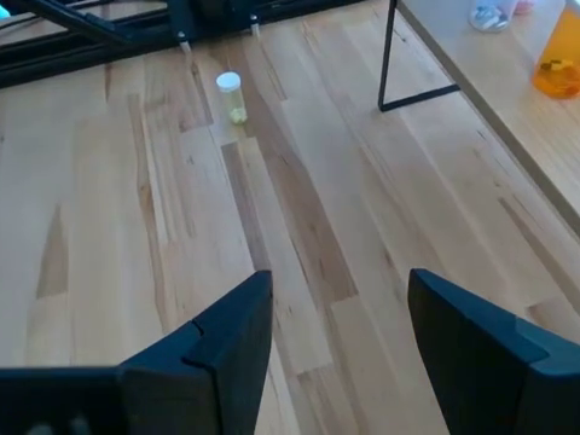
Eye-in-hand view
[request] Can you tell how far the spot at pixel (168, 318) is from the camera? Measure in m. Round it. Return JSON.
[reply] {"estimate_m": 0.37}
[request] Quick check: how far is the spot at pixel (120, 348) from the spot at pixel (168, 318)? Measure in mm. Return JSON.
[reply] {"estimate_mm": 48}
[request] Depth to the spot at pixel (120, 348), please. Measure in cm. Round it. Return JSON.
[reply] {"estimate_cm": 36}
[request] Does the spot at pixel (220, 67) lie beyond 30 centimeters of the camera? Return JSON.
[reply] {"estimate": true}
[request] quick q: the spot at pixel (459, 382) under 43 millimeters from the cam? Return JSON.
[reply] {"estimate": false}
